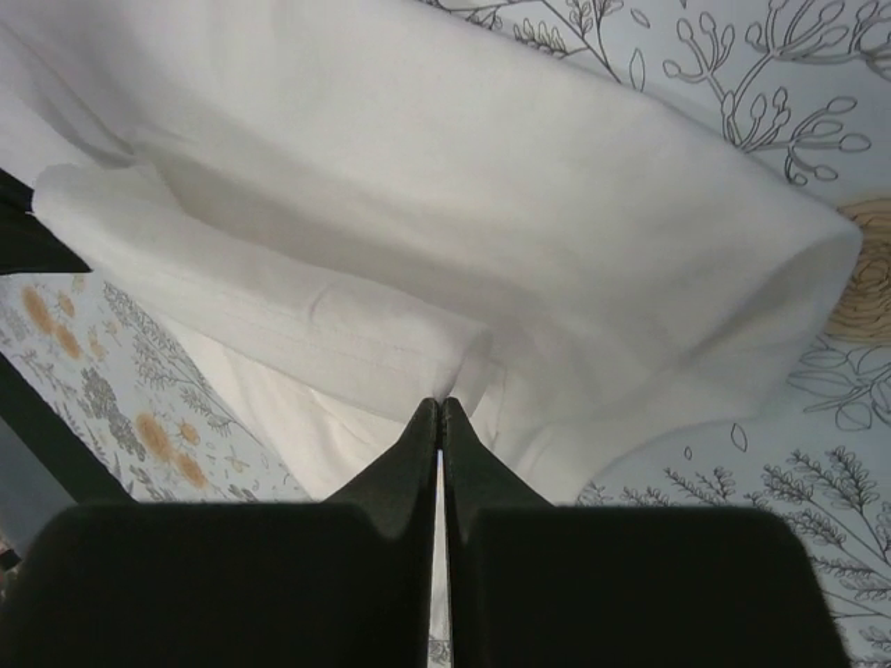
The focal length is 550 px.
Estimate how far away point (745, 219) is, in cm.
15.0
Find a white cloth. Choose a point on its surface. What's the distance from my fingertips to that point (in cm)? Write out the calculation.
Where the fingertips would meet: at (440, 410), depth ≈ 14.9 cm
White cloth: at (372, 156), depth ≈ 20.3 cm
Ahead = object depth - fingertip depth = 20.3 - 14.9 = 5.4 cm
Right of the fingertips ≈ -2.6 cm
Down from the fingertips ≈ -8.7 cm
Distance = √(ahead² + right² + down²) = √(5.4² + (-2.6)² + (-8.7)²) = 10.6 cm
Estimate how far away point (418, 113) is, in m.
0.188
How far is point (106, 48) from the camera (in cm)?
26.4
